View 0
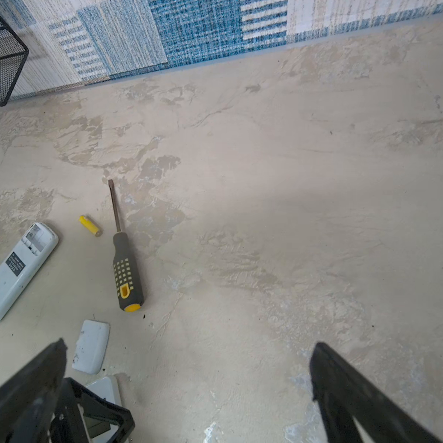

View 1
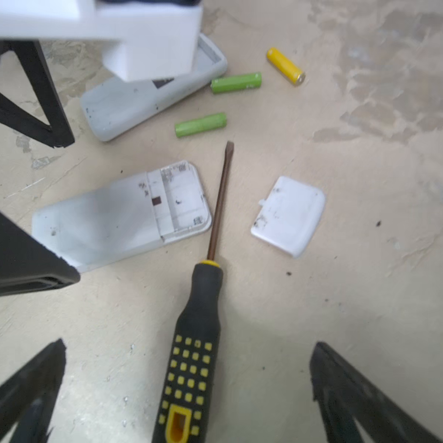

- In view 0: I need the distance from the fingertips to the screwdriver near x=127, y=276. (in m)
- Distance is 0.199 metres.
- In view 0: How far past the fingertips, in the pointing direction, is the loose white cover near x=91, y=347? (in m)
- Close to 0.129 metres.
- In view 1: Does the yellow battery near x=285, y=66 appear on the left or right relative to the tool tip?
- Should be right.
